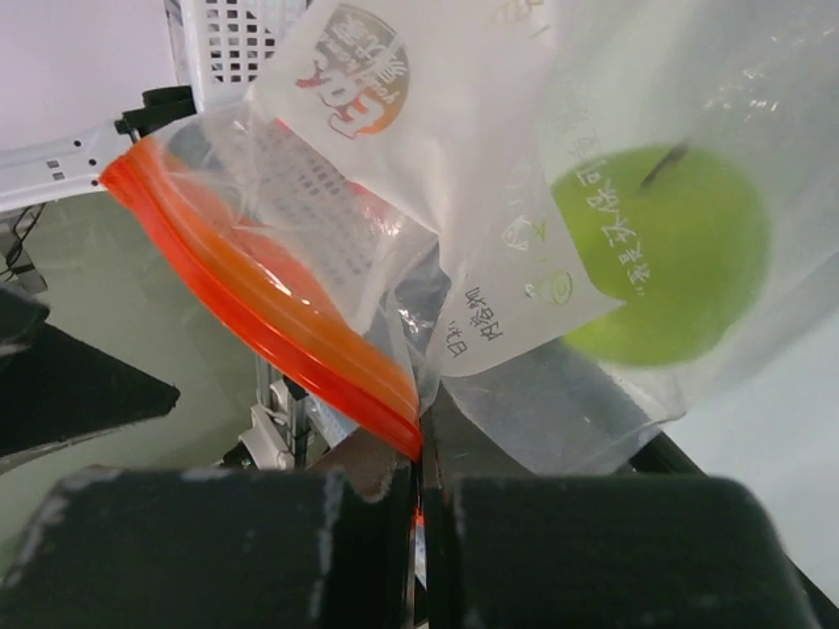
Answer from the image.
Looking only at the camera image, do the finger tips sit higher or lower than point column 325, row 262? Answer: In the camera image, the finger tips appear lower than point column 325, row 262.
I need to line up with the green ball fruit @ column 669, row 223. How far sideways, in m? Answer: 0.125 m to the right.
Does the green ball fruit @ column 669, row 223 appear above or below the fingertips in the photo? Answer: In the photo, the green ball fruit @ column 669, row 223 is above the fingertips.
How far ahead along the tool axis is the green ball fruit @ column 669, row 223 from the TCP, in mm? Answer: About 116 mm, forward only.
